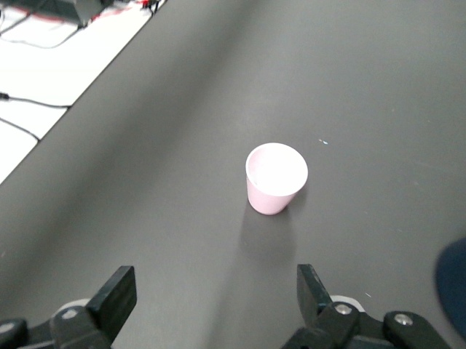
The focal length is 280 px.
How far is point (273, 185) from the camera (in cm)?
40.0
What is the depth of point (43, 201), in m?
0.39
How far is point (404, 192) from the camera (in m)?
0.43
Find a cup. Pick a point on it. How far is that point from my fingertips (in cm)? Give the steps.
Where the fingertips would meet: pixel (217, 284), depth ≈ 16.4 cm
Cup: pixel (276, 179), depth ≈ 39.4 cm
Forward = object depth − fingertip depth = 39.4 − 16.4 = 23.0 cm
Right of the fingertips ≈ 6.7 cm
Down from the fingertips ≈ -6.0 cm
Total distance = √(forward² + right² + down²) = √(23.0² + 6.7² + (-6.0)²) = 24.7 cm
